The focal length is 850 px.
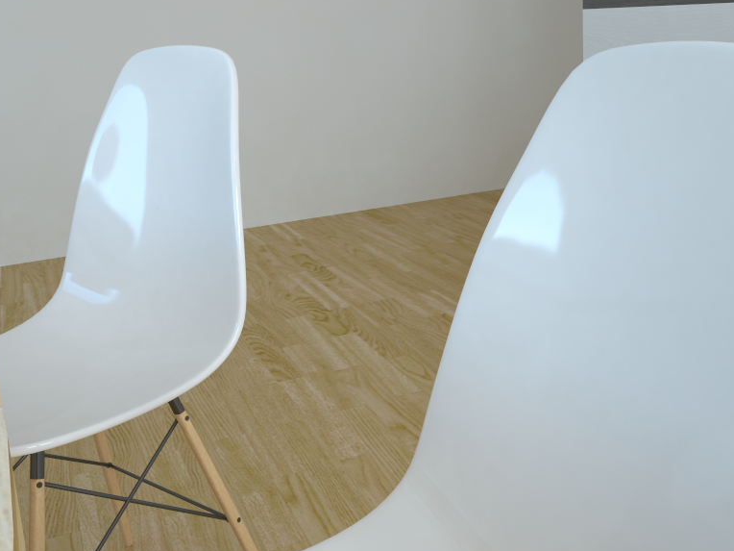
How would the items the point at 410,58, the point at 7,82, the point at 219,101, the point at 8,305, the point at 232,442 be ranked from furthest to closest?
the point at 410,58 > the point at 7,82 > the point at 8,305 > the point at 232,442 > the point at 219,101

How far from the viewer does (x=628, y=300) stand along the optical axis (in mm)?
602

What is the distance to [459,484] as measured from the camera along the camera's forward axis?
29.5 inches

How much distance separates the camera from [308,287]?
3.01 m

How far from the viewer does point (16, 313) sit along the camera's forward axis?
2926 millimetres

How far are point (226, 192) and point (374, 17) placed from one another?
2882 mm

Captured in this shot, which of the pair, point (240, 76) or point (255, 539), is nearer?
point (255, 539)

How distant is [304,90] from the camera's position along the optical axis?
3.82m

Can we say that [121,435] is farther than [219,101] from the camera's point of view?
Yes

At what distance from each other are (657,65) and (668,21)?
40.6 inches

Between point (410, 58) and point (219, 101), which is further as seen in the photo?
point (410, 58)

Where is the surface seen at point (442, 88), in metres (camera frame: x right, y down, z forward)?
(0.37, -0.91, 4.09)

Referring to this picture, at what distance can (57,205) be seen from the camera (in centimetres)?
354

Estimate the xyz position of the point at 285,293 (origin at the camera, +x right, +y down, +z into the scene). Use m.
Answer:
(-0.28, 0.06, 2.96)

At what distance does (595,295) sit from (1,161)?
3268 millimetres

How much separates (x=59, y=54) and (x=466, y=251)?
183 cm

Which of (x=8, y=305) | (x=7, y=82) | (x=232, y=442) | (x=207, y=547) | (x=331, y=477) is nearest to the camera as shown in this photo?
(x=207, y=547)

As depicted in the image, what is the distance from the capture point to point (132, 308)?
4.44 feet

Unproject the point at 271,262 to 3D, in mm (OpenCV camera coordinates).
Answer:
(-373, -50, 3327)

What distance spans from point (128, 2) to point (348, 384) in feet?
6.81

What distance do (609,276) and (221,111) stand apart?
0.75 meters

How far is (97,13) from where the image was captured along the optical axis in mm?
3400

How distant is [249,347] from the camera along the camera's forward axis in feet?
8.23
